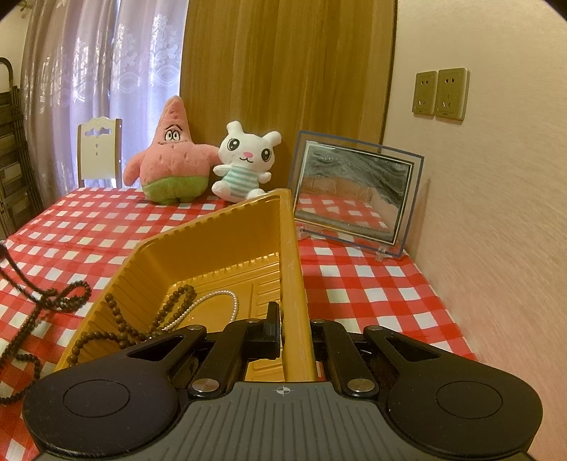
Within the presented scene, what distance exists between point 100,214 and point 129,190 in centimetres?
14.3

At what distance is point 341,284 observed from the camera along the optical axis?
0.345m

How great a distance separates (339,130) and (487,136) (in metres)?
0.380

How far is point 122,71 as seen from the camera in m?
1.063

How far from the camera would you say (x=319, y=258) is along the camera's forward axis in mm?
397

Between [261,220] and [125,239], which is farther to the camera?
[125,239]

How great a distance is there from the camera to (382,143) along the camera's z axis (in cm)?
58.4

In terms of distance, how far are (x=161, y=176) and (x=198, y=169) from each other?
0.261 feet

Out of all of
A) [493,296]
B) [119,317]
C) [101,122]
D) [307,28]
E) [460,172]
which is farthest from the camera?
[101,122]

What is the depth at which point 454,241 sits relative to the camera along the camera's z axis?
0.318 metres

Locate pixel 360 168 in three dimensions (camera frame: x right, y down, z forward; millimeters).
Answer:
(120, -122, 398)

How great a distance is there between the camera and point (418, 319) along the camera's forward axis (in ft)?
0.949

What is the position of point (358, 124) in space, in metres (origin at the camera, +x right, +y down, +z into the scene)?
(0.172, -0.283, 0.561)

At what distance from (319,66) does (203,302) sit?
541 mm

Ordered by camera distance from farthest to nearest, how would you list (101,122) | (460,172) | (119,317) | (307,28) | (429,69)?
1. (101,122)
2. (307,28)
3. (429,69)
4. (460,172)
5. (119,317)

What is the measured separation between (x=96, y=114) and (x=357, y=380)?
1.791 m

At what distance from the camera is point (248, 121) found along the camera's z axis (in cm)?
55.4

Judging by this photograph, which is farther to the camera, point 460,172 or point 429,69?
point 429,69

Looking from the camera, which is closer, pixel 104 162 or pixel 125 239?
pixel 125 239

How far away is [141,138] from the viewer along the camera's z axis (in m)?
1.274

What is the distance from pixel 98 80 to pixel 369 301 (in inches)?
69.50

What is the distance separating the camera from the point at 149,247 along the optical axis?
27.1 centimetres

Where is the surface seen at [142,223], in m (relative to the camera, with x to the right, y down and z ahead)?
(-0.272, -0.040, 0.453)
